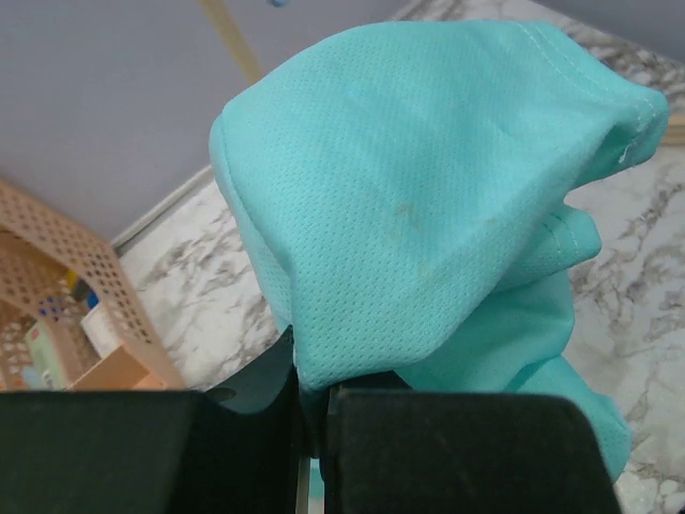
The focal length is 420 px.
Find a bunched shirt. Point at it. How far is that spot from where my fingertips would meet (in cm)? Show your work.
Where the fingertips would meet: at (326, 314), depth: about 14.9 cm
Bunched shirt: at (428, 214), depth: about 9.7 cm
Ahead = object depth - fingertip depth = 9.7 - 14.9 = -5.2 cm
Right of the fingertips: about 2.6 cm
Down from the fingertips: about -3.0 cm
Total distance = sqrt(ahead^2 + right^2 + down^2) = sqrt((-5.2)^2 + 2.6^2 + (-3.0)^2) = 6.5 cm
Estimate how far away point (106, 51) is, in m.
0.526
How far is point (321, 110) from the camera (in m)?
0.106
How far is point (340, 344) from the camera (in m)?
0.082
